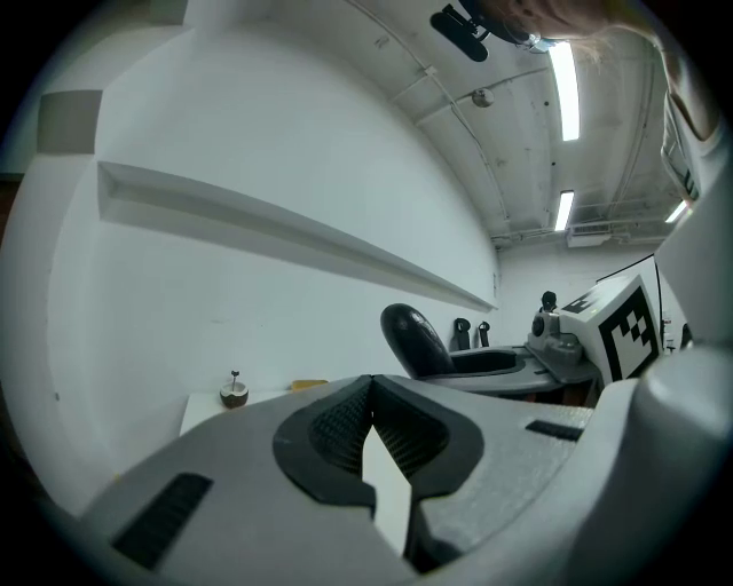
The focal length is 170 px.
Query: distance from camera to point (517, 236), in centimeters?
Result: 332.8 centimeters.
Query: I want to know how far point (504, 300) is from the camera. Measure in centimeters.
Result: 387.7 centimeters.
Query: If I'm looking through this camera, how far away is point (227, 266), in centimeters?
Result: 59.3 centimeters.
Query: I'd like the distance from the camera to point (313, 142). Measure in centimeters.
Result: 69.9 centimeters.
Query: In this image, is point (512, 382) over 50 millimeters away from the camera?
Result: Yes.
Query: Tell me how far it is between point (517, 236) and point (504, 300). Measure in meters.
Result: 1.664 meters.
